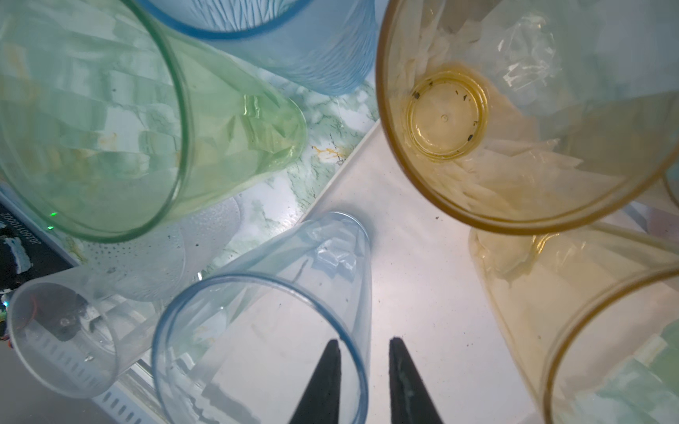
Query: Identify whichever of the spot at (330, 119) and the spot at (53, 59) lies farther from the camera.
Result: spot at (330, 119)
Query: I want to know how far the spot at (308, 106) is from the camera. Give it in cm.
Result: 21.8
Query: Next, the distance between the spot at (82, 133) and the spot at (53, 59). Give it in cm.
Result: 2.6
